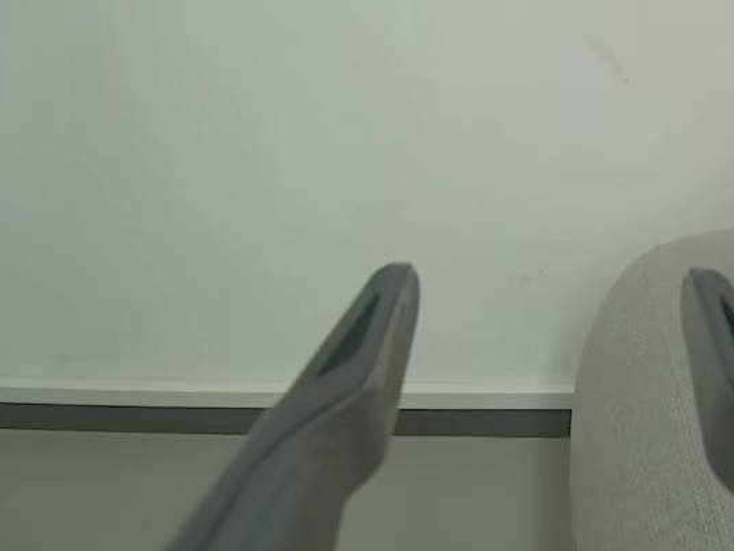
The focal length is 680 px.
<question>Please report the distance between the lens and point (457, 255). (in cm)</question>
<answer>That's 65.9 centimetres.</answer>
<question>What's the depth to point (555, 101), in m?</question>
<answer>0.558 metres, roughly.</answer>
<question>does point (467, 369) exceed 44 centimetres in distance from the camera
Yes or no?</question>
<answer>yes</answer>
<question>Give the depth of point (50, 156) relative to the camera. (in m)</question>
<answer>The camera is 0.695 metres from point (50, 156).</answer>
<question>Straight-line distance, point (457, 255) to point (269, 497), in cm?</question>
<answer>Roughly 59.3 centimetres in a straight line.</answer>
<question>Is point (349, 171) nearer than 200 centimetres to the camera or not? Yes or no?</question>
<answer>yes</answer>
